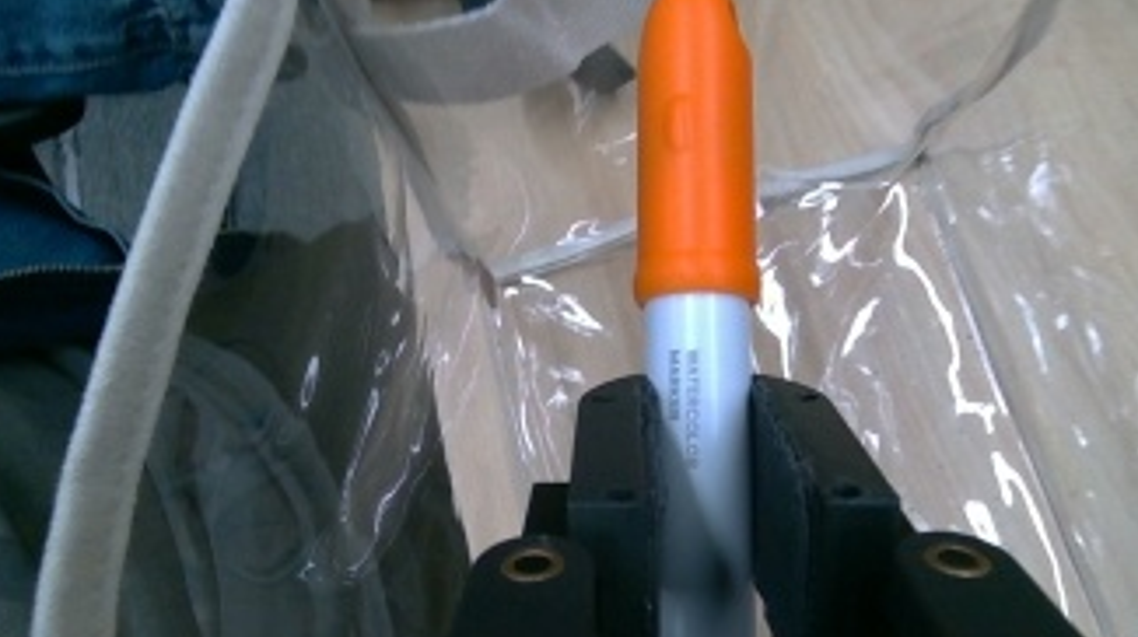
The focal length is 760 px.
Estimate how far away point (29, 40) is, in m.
0.320
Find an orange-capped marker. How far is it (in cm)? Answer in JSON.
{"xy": [698, 201], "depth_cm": 12.5}
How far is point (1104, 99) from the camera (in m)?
0.331
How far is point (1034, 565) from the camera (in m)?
0.283
